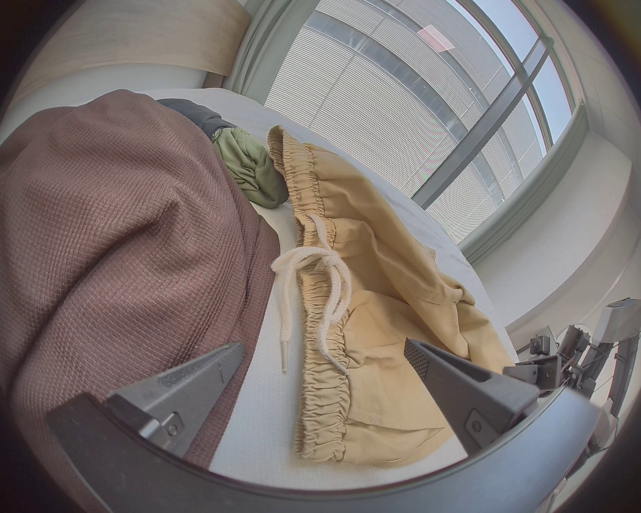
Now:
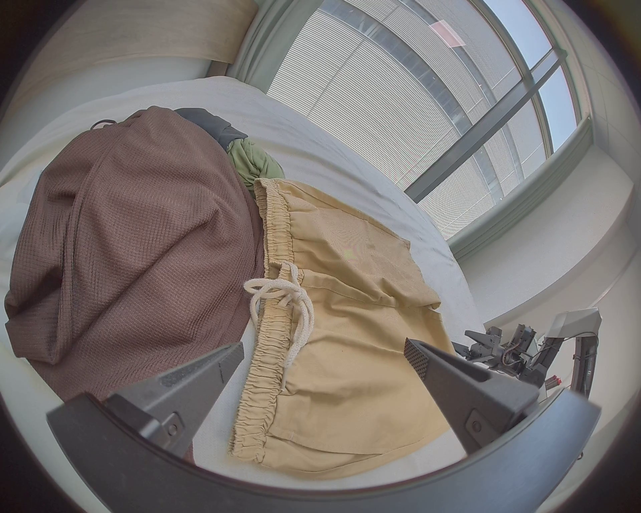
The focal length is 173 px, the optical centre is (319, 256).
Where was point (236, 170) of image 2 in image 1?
[222, 161]
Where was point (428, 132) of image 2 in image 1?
[428, 138]
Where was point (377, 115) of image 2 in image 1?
[376, 123]
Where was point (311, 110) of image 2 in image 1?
[310, 125]
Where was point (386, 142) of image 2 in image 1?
[386, 151]
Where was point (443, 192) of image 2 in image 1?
[447, 199]
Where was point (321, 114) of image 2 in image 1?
[319, 126]
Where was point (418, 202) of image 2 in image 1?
[425, 210]
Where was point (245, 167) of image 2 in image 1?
[236, 158]
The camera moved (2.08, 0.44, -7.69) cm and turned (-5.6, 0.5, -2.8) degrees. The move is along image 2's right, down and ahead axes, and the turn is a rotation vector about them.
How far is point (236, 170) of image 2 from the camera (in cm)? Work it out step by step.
In image 1: (222, 161)
Lens distortion: too large to triangulate
Estimated depth ≈ 22.3 cm
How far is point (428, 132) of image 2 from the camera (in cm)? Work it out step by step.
In image 1: (428, 138)
Lens distortion: too large to triangulate
Estimated depth ≈ 99.7 cm
